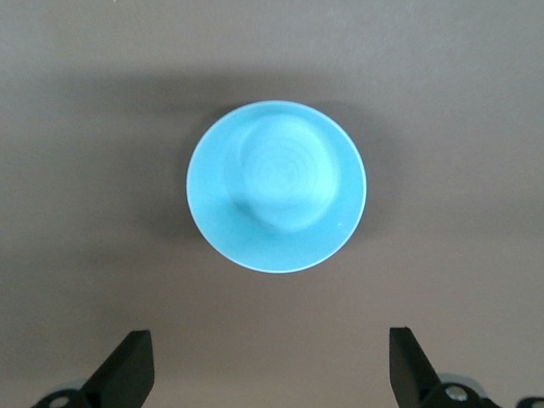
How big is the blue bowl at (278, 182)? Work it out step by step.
Real size: about 12.1 cm
Edge pixels: (186, 186), (365, 186)
Apparent size = 365 - 186 = 179 px
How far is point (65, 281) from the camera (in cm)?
34.2
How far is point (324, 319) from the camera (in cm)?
34.9
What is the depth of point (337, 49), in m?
0.284
